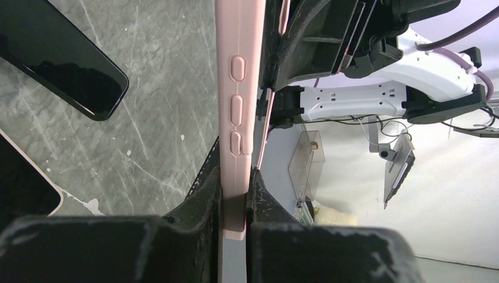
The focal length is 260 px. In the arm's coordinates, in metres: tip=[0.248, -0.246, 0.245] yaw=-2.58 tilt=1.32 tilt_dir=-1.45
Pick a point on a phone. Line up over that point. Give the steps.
Phone: pixel (46, 46)
Going straight down, the gripper lands at: (53, 177)
Gap right in the image ~ -0.030 m
Gap up in the image ~ 0.132 m
Image right, in the arm's axes = (cos(yaw), sin(yaw)) = (cos(-2.58), sin(-2.58)) = (-0.846, -0.533)
Image up, in the arm's axes = (-sin(yaw), cos(yaw)) = (0.533, -0.846)
Move = gap right * image right + gap up * image up = -0.030 * (-0.846, -0.533) + 0.132 * (0.533, -0.846) = (0.096, -0.096) m
Goal = tip + move = (0.248, -0.246) + (0.096, -0.096) = (0.344, -0.342) m
Distance to move = sqrt(0.096**2 + (-0.096)**2) = 0.136 m
Lined up before moving (within 0.02 m)? 0.136 >= 0.02, so no
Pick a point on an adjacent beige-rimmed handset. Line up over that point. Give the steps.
Adjacent beige-rimmed handset: pixel (239, 14)
Going straight down, the gripper lands at: (53, 177)
Gap right in the image ~ -0.072 m (measured parallel to the ground, though from here the point appears right of the landing spot)
Gap up in the image ~ 0.040 m
Image right, in the arm's axes = (cos(yaw), sin(yaw)) = (cos(-2.58), sin(-2.58)) = (-0.846, -0.533)
Image up, in the arm's axes = (-sin(yaw), cos(yaw)) = (0.533, -0.846)
Move = gap right * image right + gap up * image up = -0.072 * (-0.846, -0.533) + 0.040 * (0.533, -0.846) = (0.082, 0.005) m
Goal = tip + move = (0.248, -0.246) + (0.082, 0.005) = (0.330, -0.241) m
Distance to move = sqrt(0.082**2 + 0.005**2) = 0.082 m
Lined up before moving (within 0.02 m)? 0.082 >= 0.02, so no
